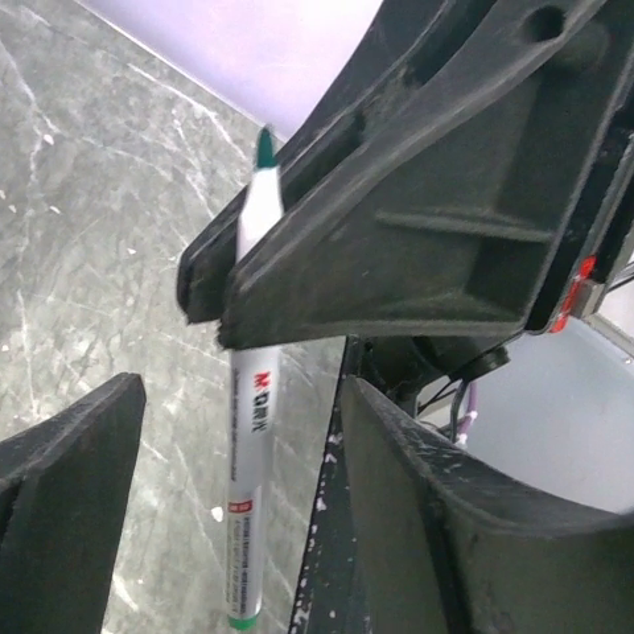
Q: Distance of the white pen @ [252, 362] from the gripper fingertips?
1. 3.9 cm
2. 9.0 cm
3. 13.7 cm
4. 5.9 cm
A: 1. 3.9 cm
